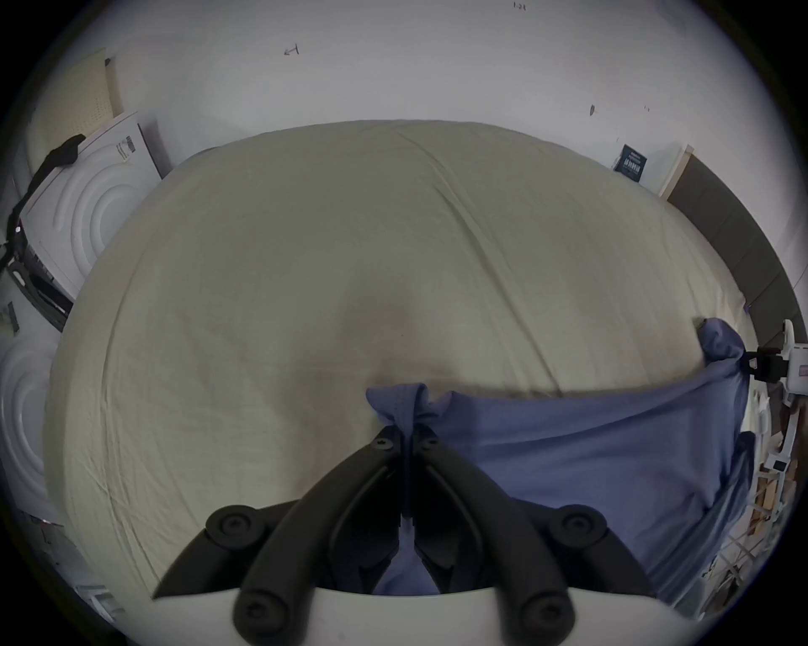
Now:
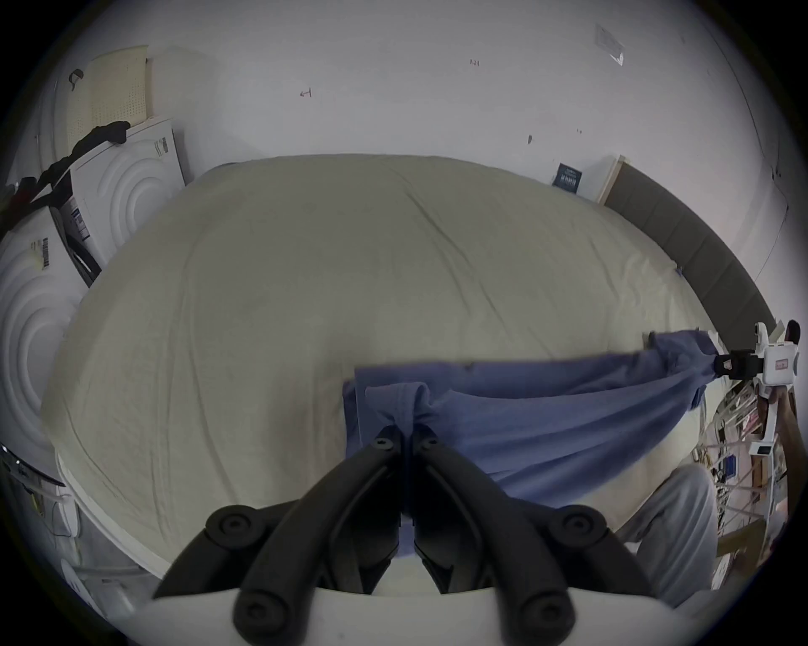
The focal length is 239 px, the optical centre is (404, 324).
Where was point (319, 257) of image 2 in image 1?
[236, 405]
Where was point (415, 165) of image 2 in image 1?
[446, 135]
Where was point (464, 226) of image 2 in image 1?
[548, 283]
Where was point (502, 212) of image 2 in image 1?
[593, 233]
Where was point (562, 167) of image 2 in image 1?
[626, 149]
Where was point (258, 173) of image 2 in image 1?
[222, 164]
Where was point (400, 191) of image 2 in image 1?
[420, 184]
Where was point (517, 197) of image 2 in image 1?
[598, 197]
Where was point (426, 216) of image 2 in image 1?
[472, 255]
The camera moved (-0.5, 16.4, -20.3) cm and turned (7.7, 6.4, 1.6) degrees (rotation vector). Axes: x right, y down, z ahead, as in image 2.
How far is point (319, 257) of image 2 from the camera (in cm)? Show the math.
Same point in image 1: (236, 405)
Lens distortion: too large to triangulate
Depth ≈ 30.8 cm
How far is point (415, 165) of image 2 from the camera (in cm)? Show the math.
Same point in image 1: (446, 135)
Lens distortion: too large to triangulate
Depth ≈ 66.2 cm
